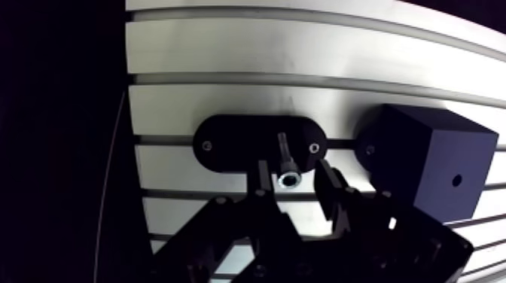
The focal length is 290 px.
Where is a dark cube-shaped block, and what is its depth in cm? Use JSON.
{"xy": [425, 169], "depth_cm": 16.1}
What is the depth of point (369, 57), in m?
0.204
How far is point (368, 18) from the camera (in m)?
0.198
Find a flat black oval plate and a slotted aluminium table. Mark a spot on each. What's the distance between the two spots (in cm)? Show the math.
Flat black oval plate: pixel (233, 144), depth ≈ 21.6 cm
Slotted aluminium table: pixel (264, 53), depth ≈ 20.5 cm
Gap in the image plane ≈ 7.1 cm
Depth gap = 21.6 - 20.5 = 1.1 cm
Distance = √(gap in the image plane² + depth gap²) = √(7.1² + 1.1²) = 7.2 cm
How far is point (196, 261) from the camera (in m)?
0.097
